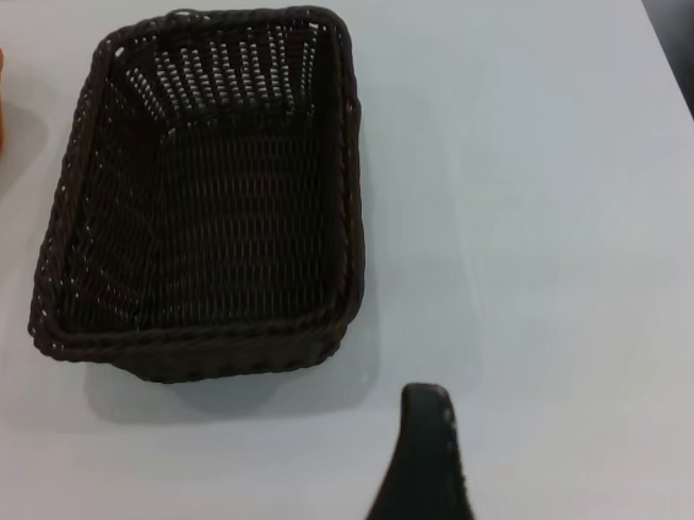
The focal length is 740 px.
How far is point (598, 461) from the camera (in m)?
0.456
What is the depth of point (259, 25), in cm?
57.4
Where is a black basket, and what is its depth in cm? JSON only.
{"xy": [207, 189], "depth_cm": 58.3}
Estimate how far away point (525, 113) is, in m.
0.615
